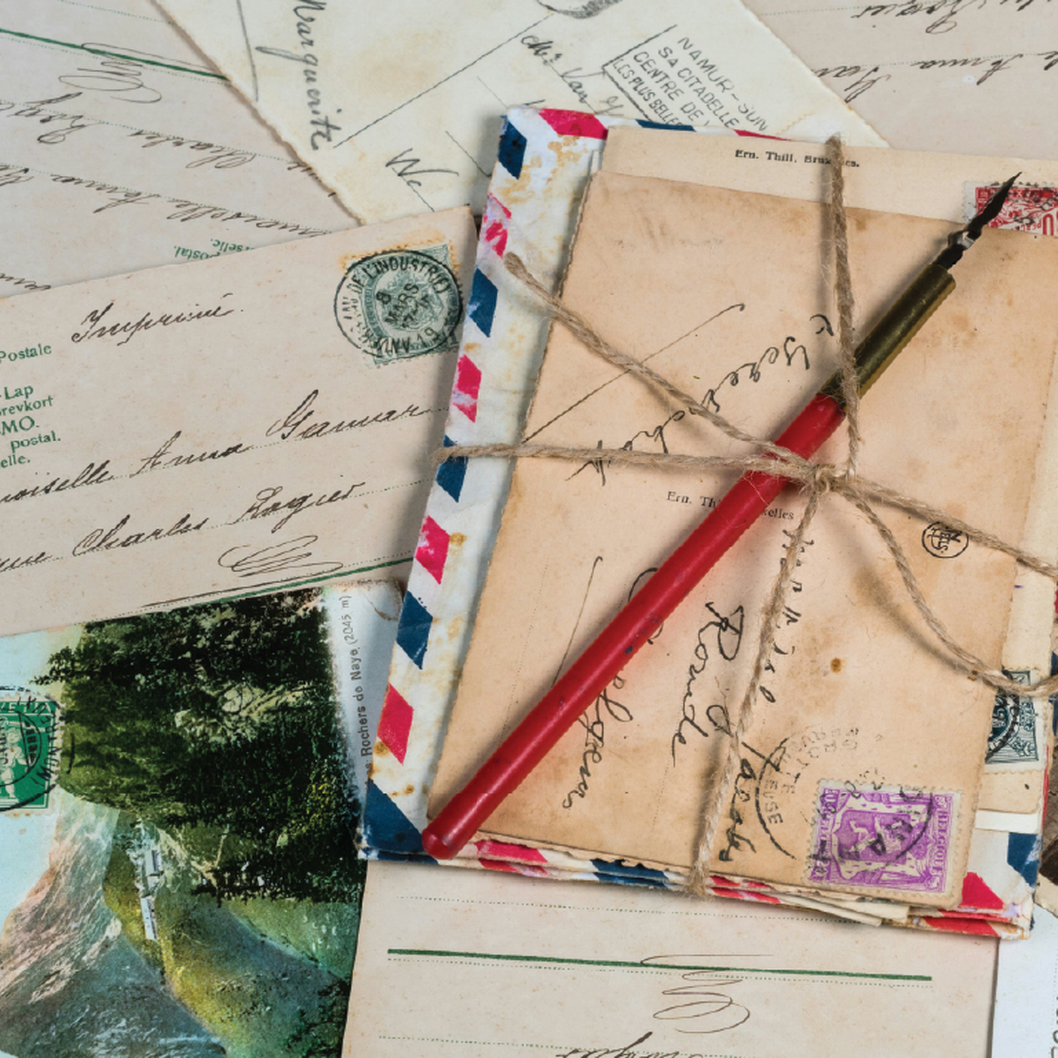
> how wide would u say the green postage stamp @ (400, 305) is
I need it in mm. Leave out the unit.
21
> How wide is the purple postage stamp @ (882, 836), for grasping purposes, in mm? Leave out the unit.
24
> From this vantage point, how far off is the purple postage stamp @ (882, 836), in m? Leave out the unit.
0.257
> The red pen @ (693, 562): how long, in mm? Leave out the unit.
151
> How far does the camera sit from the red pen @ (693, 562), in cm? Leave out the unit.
25.3
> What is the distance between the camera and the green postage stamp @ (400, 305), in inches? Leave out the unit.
11.3
